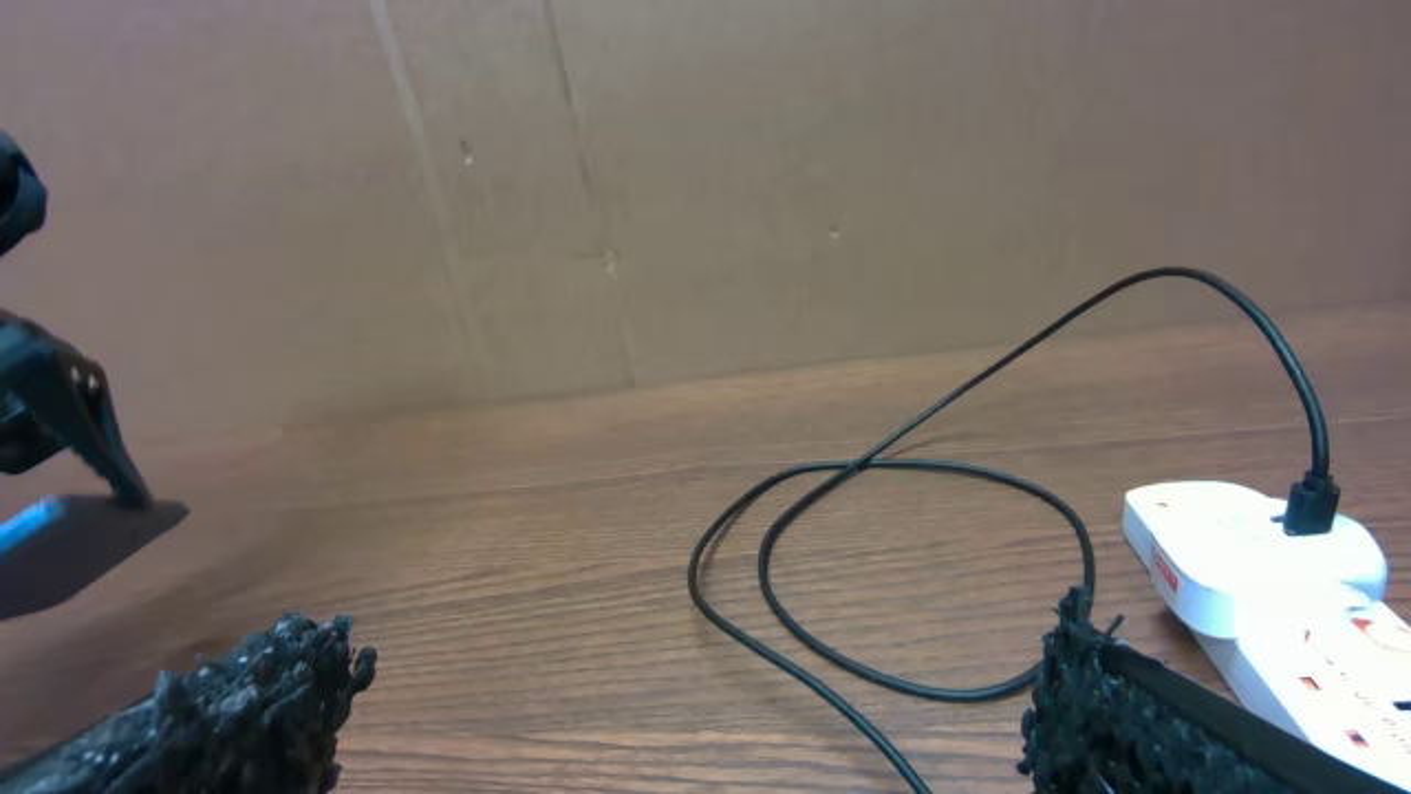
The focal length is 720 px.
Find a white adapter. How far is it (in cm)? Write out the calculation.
Location: (1275, 594)
Opposite edges: (1222, 676), (1380, 556)
Size in pixels = √((1380 − 1222)² + (676 − 556)²) = 198 px
Physical size ≈ 7.0 cm
Depth = focal length × physical size / size in pixels = 720 × 7.0 / 198 = 25.5 cm
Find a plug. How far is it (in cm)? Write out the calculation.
Location: (1315, 495)
Opposite edges: (1305, 534), (1319, 476)
Size in pixels = √((1319 − 1305)² + (534 − 476)²) = 60 px
Physical size ≈ 2.3 cm
Depth = focal length × physical size / size in pixels = 720 × 2.3 / 60 = 27.6 cm
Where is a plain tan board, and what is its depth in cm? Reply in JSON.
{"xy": [894, 166], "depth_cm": 56.2}
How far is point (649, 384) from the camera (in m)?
0.67
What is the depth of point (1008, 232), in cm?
57.1
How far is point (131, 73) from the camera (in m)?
0.61
